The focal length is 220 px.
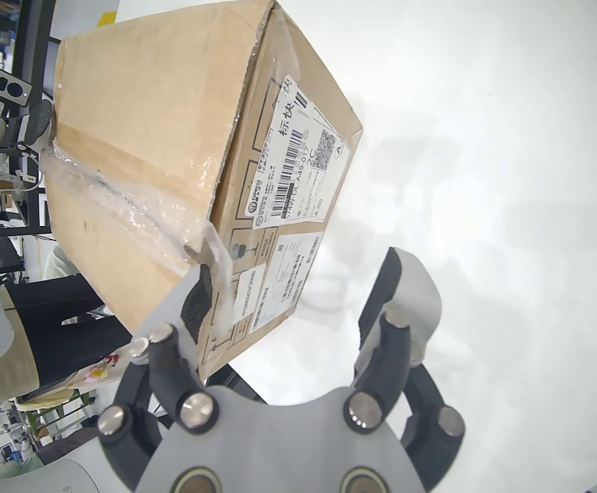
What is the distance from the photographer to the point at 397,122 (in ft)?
0.695

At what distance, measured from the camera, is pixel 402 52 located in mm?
199

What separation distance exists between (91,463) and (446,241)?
26.18 inches

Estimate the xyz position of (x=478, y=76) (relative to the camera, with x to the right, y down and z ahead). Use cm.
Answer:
(15.4, -14.5, 17.6)

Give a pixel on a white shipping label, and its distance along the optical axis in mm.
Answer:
(303, 154), 158 mm

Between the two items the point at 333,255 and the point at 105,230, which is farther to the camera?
the point at 333,255

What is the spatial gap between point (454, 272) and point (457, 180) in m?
0.085

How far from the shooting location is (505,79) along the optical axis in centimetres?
16.7

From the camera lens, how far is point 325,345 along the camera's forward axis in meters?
0.289

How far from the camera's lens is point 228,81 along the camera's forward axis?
10.2 cm

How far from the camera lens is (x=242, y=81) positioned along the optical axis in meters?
0.099

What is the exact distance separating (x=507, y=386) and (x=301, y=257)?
0.231 m

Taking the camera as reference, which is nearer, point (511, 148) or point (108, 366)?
point (511, 148)

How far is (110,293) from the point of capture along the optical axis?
20.1 centimetres

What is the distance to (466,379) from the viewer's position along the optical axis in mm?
218

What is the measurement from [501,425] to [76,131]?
49.5 centimetres

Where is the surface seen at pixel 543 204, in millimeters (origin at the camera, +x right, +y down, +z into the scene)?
(200, -35, 171)

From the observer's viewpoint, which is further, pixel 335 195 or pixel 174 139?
pixel 335 195
